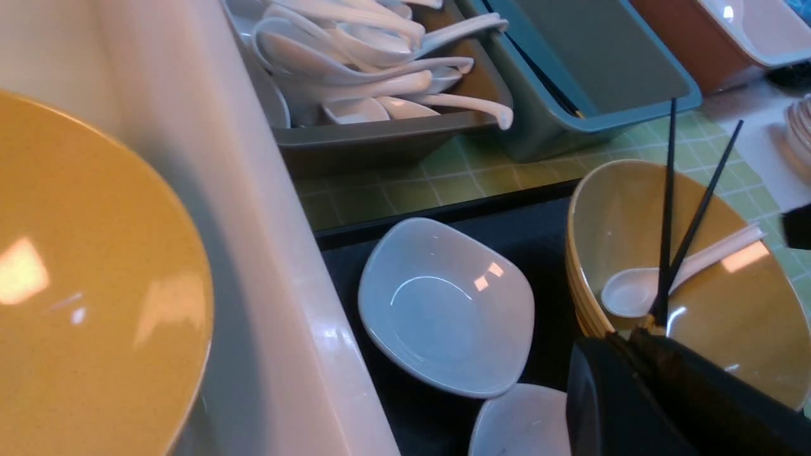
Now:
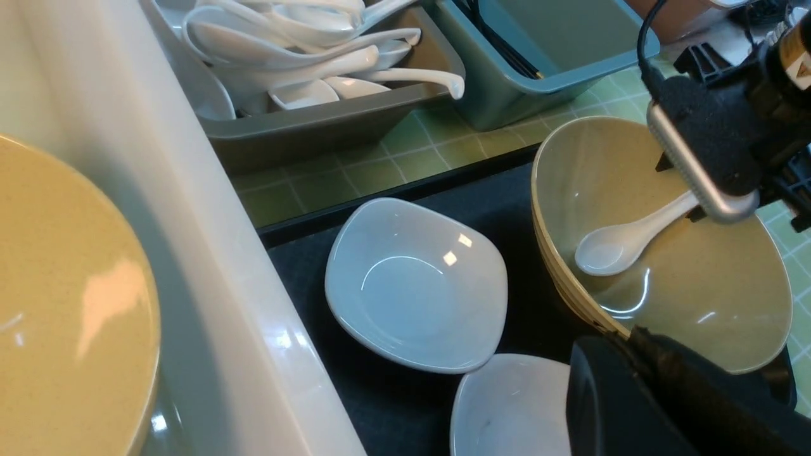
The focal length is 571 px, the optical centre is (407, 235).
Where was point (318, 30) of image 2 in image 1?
[377, 50]
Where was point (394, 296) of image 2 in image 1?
[422, 314]
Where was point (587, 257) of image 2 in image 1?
[613, 297]
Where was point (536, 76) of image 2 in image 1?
[576, 115]
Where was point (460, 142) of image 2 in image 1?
[496, 171]
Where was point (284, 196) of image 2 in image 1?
[324, 205]
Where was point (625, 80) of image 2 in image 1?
[661, 128]
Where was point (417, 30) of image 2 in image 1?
[470, 60]
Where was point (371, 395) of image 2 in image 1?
[393, 410]
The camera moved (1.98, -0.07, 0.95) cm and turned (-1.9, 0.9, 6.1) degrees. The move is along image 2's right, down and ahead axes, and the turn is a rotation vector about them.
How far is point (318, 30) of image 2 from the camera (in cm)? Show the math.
Same point in image 1: (377, 50)
Lens distortion: small
Without the rotation = (377, 50) rotated by (1.9, -0.9, -6.1) degrees = (347, 33)
Disparity in x = 347 - 318 = 29 px
Pixels from centre = 347 - 407 = -60 px
Depth = (focal length · move right - pixels from centre · move ahead) / disparity = (571 · 1.98 - (-60) · 0.95) / 29 = (1130.58 - (-57)) / 29 = 1187.58 / 29 = 41.0 cm
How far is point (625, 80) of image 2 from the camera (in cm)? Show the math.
Same point in image 1: (661, 128)
Lens distortion: small
Without the rotation = (661, 128) rotated by (1.9, -0.9, -6.1) degrees = (638, 83)
Disparity in x = 638 - 625 = 13 px
Pixels from centre = 638 - 407 = 231 px
Depth = (focal length · move right - pixels from centre · move ahead) / disparity = (571 · 1.98 - 231 · 0.95) / 13 = (1130.58 - 219.45) / 13 = 911.13 / 13 = 70.1 cm
